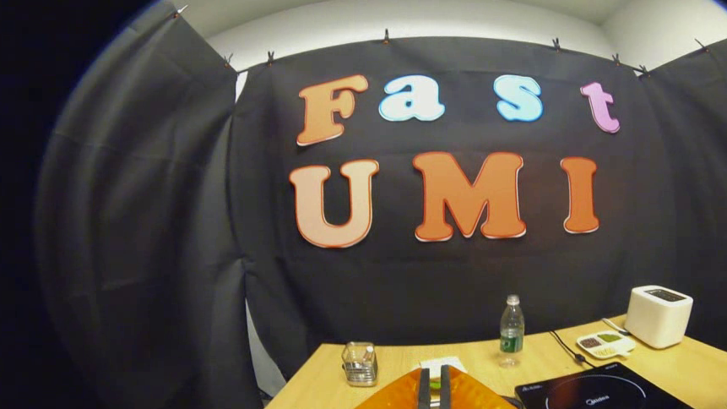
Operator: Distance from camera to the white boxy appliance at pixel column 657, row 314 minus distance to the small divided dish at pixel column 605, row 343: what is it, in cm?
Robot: -10.7 cm
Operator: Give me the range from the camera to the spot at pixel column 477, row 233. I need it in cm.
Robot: 78.0 cm
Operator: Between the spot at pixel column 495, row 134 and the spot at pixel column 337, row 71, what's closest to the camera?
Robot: the spot at pixel column 495, row 134
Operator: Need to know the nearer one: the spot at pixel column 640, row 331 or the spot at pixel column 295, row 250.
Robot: the spot at pixel column 640, row 331
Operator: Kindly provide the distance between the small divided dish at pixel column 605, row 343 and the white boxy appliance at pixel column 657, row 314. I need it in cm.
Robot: 17.9 cm
